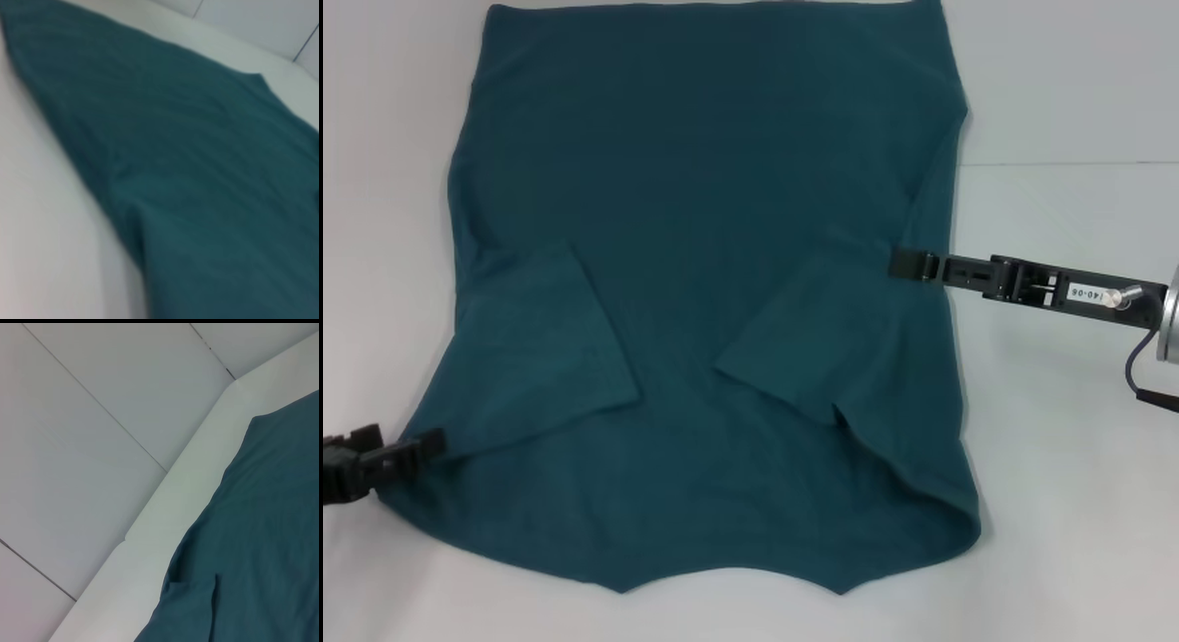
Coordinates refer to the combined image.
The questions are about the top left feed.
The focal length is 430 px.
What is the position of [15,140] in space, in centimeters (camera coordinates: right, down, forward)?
(-10.9, -1.5, 33.1)

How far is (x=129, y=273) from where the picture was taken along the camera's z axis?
0.279 m

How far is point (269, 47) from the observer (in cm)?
123.7

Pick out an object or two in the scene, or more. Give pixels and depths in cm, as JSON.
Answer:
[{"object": "shirt", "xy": [225, 199], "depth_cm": 40.3}]

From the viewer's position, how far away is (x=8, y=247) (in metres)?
0.249

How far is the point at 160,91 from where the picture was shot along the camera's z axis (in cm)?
55.8

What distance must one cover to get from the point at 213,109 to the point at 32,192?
36.0 centimetres

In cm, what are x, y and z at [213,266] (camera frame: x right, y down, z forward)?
(3.9, 7.7, 31.0)

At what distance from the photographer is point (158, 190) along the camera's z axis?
360 mm

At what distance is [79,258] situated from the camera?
269 mm

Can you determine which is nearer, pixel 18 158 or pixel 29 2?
pixel 18 158

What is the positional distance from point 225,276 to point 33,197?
14.5 cm

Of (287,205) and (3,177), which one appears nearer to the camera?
(3,177)

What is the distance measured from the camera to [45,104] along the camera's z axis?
1.251 ft

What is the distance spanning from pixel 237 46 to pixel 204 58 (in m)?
0.327

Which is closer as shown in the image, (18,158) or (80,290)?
(80,290)

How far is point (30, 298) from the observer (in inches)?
9.07

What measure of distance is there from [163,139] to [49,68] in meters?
0.140
